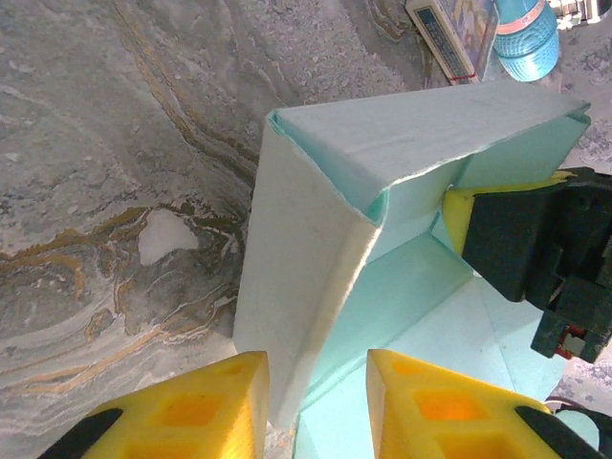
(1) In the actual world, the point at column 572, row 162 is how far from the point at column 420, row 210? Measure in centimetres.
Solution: 53.8 cm.
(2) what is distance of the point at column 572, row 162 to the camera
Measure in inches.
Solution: 23.4 in.
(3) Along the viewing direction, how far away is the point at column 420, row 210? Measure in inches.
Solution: 8.1 in.
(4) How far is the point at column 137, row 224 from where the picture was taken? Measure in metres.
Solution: 0.121 m.
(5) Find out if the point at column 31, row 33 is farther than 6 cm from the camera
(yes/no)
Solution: Yes.
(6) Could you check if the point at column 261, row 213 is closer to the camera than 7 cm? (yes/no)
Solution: No.
